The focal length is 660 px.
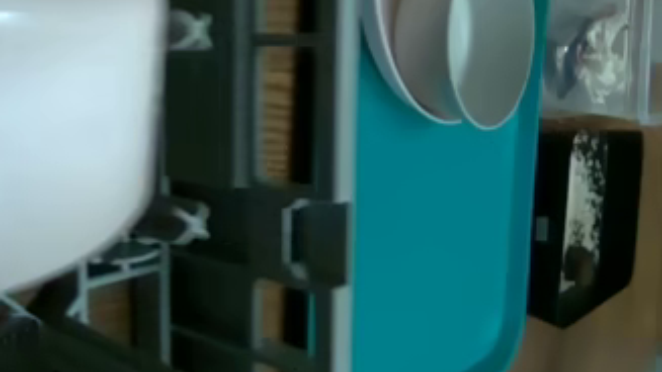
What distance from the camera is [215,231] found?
25.4 centimetres

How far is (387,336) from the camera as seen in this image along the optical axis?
1.465 feet

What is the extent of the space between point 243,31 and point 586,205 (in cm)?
61.2

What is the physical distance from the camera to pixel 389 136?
0.415 m

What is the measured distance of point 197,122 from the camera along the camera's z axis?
0.249m

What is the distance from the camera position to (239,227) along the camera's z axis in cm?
24.5

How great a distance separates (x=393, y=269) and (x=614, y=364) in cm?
64.2

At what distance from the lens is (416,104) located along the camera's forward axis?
39.4cm

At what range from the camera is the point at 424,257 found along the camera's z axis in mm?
470

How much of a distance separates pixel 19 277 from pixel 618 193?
79.1 cm

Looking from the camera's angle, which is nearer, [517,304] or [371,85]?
[371,85]

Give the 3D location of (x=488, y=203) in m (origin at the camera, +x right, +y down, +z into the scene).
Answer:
(0.132, 0.014, 0.545)

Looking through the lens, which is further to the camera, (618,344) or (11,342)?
(618,344)

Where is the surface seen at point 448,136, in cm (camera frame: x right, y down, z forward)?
(8.6, -3.6, 47.5)

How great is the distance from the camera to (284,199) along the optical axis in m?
0.230

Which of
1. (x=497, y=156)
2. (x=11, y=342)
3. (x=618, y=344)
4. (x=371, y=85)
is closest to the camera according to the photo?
(x=11, y=342)

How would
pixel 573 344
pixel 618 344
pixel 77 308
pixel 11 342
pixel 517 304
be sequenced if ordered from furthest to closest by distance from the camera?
1. pixel 618 344
2. pixel 573 344
3. pixel 517 304
4. pixel 77 308
5. pixel 11 342

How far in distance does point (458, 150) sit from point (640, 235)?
2.051 ft

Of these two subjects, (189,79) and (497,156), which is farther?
(497,156)

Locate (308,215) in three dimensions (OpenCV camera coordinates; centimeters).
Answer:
(-0.7, 1.0, 22.9)

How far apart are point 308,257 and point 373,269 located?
194mm

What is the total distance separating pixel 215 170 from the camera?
247 mm

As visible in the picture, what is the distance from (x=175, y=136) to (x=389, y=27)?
0.577 feet
